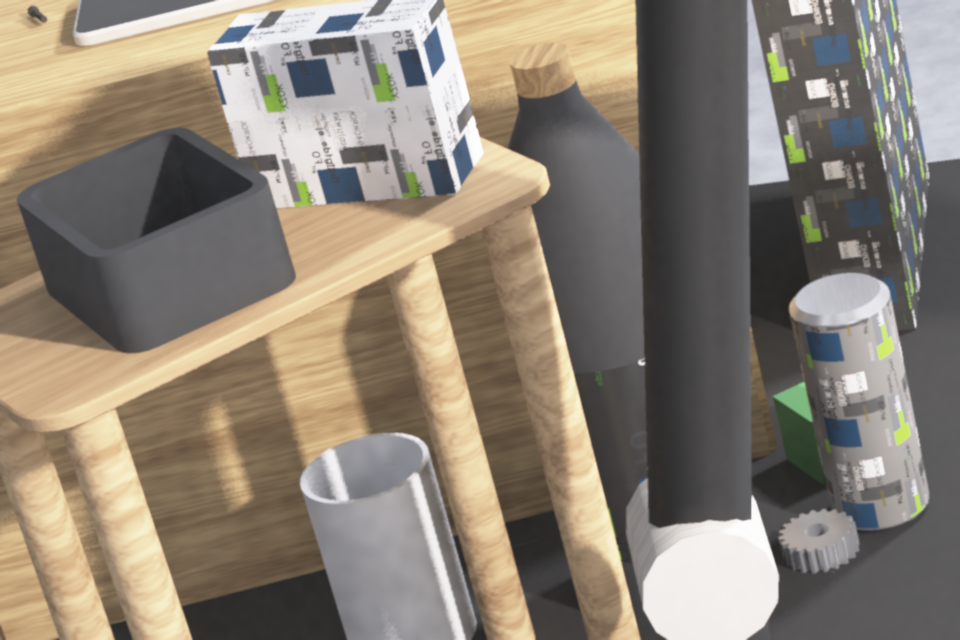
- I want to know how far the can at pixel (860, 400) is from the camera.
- Approx. 1.57 meters
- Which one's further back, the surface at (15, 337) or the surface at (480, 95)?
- The surface at (480, 95)
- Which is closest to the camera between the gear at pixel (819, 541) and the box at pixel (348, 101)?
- The box
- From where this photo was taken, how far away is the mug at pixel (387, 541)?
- Approx. 1.57 meters
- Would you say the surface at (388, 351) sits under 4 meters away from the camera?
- Yes
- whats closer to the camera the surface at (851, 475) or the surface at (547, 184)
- The surface at (547, 184)
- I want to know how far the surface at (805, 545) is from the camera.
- Approx. 1.59 meters
